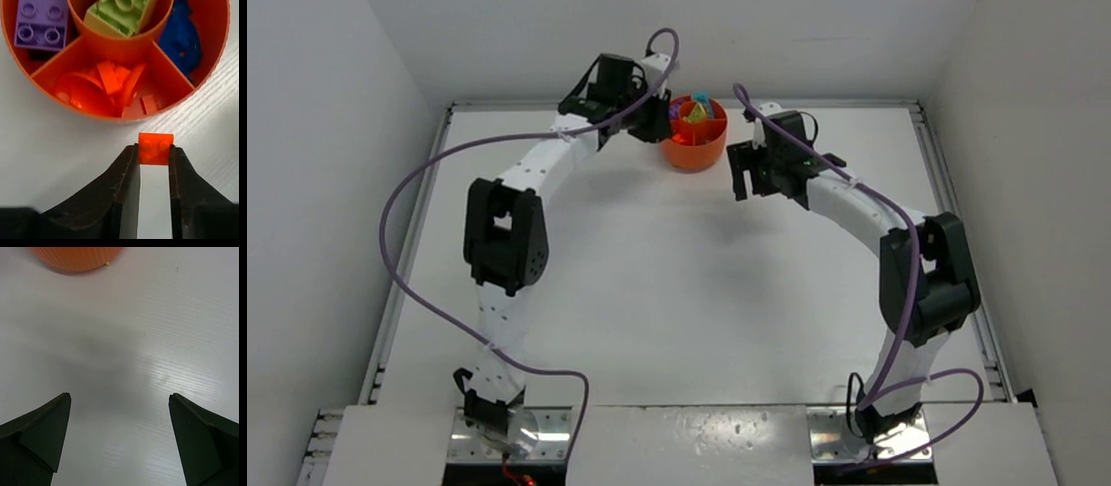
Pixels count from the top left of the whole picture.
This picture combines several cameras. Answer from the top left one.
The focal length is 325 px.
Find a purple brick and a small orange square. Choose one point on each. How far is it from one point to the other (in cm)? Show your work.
Purple brick: at (42, 0), depth ≈ 20.6 cm
Small orange square: at (155, 147), depth ≈ 14.4 cm
Gap across the image ≈ 11.5 cm
Depth gap = 20.6 − 14.4 = 6.2 cm
Total distance = √(gap across the image² + depth gap²) = √(11.5² + 6.2²) = 13.1 cm
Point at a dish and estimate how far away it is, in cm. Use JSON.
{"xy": [221, 6], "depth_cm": 23.2}
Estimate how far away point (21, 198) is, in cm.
27.7
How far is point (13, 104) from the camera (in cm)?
28.3
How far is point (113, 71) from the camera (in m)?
0.228
